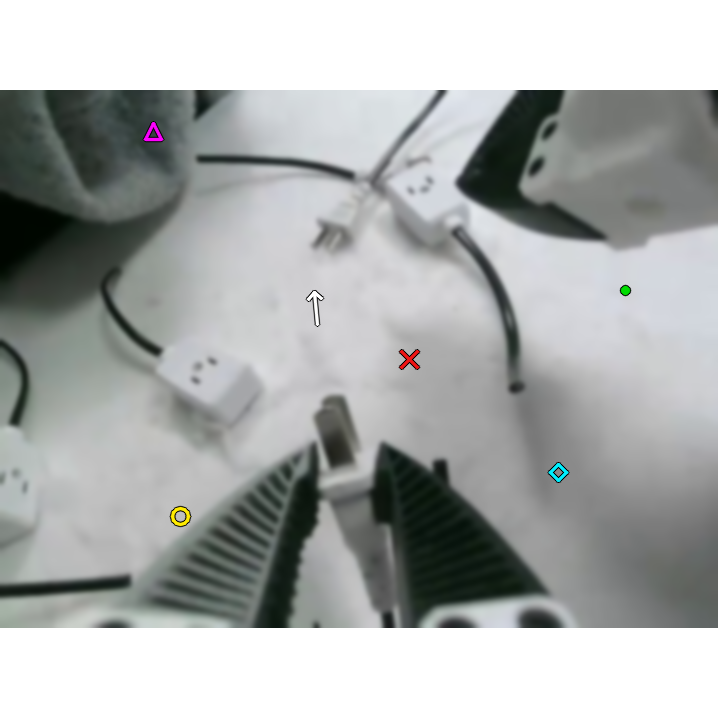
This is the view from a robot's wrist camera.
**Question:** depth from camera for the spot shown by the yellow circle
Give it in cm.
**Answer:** 22.2 centimetres

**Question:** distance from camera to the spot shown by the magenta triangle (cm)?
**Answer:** 33.2 centimetres

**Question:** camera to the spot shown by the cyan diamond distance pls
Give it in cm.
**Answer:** 19.0 centimetres

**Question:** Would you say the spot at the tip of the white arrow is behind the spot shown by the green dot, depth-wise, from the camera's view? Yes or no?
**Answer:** yes

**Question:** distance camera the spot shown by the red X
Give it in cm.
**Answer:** 23.2 centimetres

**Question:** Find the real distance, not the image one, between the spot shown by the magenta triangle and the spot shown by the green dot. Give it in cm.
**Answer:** 29.6 centimetres

